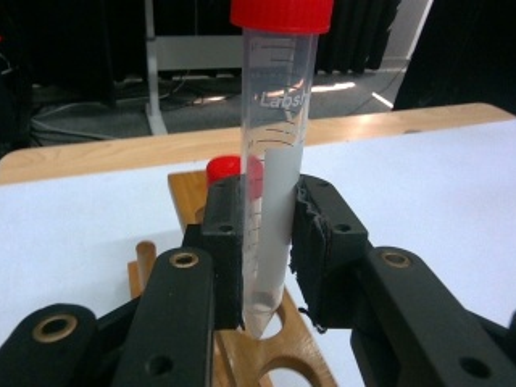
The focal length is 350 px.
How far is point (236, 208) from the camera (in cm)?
8.1
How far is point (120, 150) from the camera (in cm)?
41.5
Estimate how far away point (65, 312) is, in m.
0.06
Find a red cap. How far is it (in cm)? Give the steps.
Position in the image: (274, 20)
Endpoints: (231, 16), (329, 16)
Apparent size = 329 − 231 = 98 px
Actual size ≈ 1.9 cm
Depth = focal length × actual size / apparent size = 350 × 1.9 / 98 = 6.8 cm
